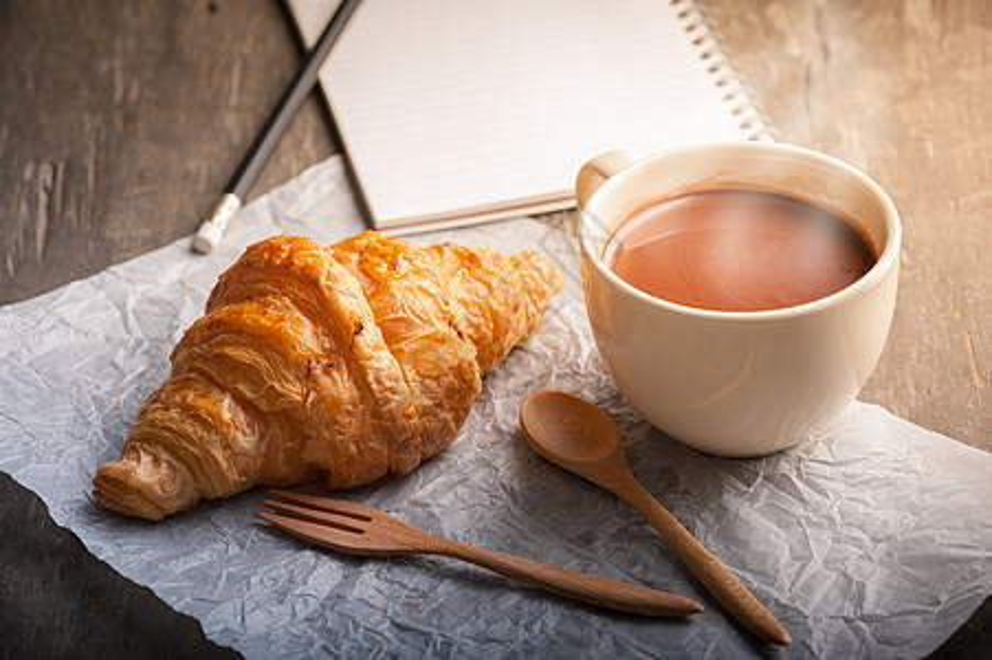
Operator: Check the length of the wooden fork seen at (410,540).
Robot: Roughly 12.5 centimeters at its longest.
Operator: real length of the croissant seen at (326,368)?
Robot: 14.4 centimeters.
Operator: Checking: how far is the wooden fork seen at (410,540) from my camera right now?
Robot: Somewhere near 46.0 centimeters.
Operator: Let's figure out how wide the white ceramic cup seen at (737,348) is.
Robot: Just about 9.3 centimeters.
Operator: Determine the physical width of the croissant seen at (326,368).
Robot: Probably around 7.5 centimeters.
